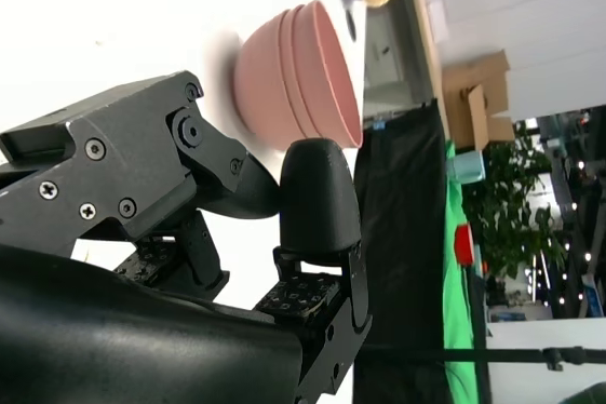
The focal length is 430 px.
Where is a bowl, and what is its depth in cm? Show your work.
Position in the image: (260, 96)
Edge pixels: (257, 29), (273, 146)
Apparent span = √((273 − 257)² + (146 − 29)²) = 118 px
Real span ≈ 9.1 cm
Distance from the camera = focal length × real span ÷ apparent span = 430 × 9.1 ÷ 118 = 33.2 cm
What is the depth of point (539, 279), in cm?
426.9
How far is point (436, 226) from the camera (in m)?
1.011
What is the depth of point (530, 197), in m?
3.769
